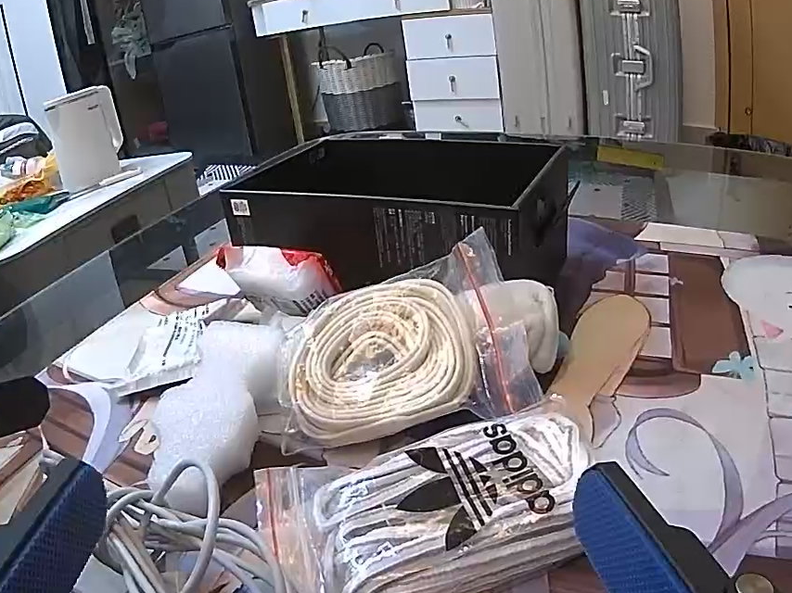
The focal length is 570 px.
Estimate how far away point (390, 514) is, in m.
0.17
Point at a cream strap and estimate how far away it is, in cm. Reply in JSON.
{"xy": [383, 359], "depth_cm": 23.0}
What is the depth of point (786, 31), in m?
1.56
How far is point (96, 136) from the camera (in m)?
1.16
